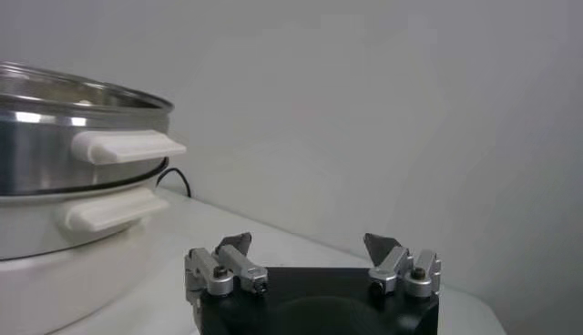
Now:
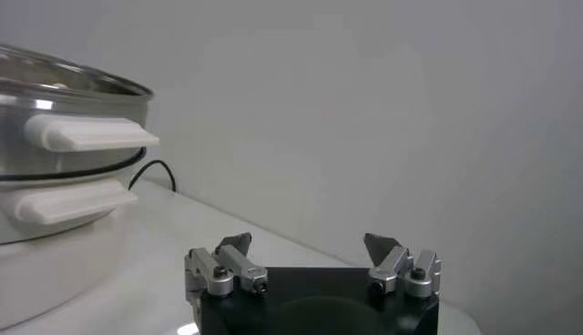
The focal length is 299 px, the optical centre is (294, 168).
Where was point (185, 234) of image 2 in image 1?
[204, 237]
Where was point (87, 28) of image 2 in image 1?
[97, 43]
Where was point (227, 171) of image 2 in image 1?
[239, 175]
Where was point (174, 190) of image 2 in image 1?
[189, 196]
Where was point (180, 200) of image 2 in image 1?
[195, 205]
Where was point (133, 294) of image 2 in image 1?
[164, 295]
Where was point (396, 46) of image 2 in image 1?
[399, 47]
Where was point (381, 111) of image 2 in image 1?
[387, 110]
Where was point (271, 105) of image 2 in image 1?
[279, 109]
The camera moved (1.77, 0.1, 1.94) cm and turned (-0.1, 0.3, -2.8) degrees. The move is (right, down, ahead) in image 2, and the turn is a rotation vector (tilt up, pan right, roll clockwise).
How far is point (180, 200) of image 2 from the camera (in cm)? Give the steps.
Match in image 1: (195, 205)
Lens distortion: small
Without the rotation = (195, 205) rotated by (0.1, -0.3, 2.8) degrees = (192, 200)
Disparity in x = 192 - 180 = 12 px
Pixels from centre = 192 - 294 = -102 px
Depth = (focal length × move right - pixels from centre × move ahead) / disparity = (299 × 1.77 - (-102) × 1.94) / 12 = (529.23 - (-197.88)) / 12 = 727.11 / 12 = 60.6 cm
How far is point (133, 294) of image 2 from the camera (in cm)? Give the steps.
Match in image 1: (164, 295)
Lens distortion: small
Without the rotation = (164, 295) rotated by (0.1, -0.3, 2.8) degrees = (156, 288)
Disparity in x = 156 - 133 = 23 px
Pixels from centre = 156 - 294 = -138 px
Depth = (focal length × move right - pixels from centre × move ahead) / disparity = (299 × 1.77 - (-138) × 1.94) / 23 = (529.23 - (-267.72)) / 23 = 796.95 / 23 = 34.6 cm
